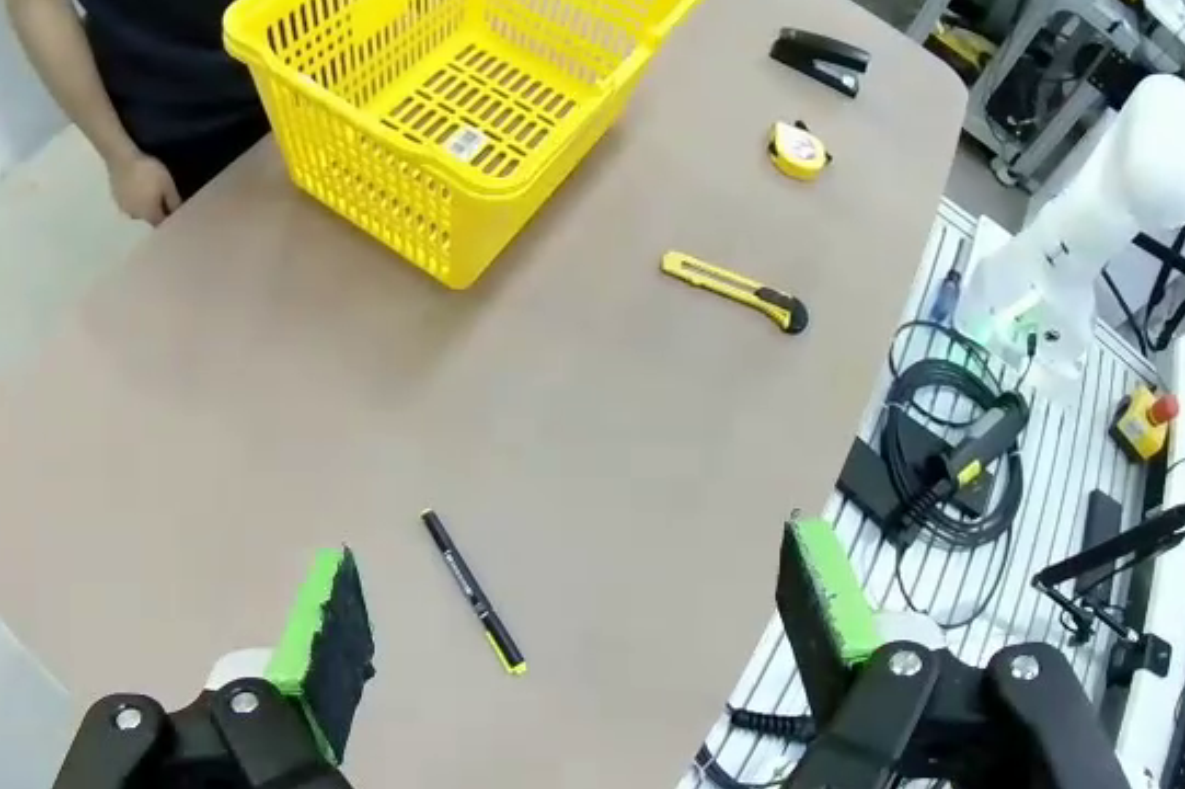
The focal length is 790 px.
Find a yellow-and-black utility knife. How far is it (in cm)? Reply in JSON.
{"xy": [734, 292], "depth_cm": 69.8}
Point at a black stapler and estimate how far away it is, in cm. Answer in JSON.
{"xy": [820, 60], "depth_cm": 88.2}
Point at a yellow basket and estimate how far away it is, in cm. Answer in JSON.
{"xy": [467, 60], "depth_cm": 79.3}
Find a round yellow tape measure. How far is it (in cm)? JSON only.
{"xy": [798, 152], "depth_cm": 79.3}
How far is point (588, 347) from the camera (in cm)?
65.3
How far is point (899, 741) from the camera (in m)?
0.076
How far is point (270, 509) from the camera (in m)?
0.542
